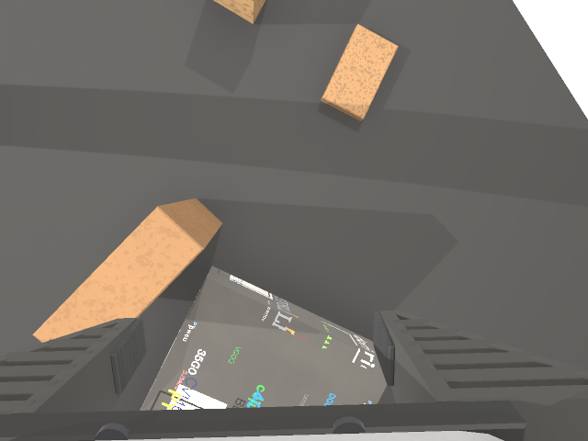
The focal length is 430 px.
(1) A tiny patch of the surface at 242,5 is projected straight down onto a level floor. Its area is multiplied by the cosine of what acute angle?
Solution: roughly 90°
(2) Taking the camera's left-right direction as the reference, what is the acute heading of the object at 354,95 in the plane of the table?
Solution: roughly 64°
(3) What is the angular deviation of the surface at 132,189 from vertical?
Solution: roughly 90°
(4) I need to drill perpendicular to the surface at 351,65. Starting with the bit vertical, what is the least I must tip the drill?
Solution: roughly 0°
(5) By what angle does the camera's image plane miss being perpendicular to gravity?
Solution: roughly 7°
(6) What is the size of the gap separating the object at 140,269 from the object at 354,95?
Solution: roughly 0.121 meters
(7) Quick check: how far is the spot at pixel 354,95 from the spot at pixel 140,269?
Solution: roughly 0.211 meters
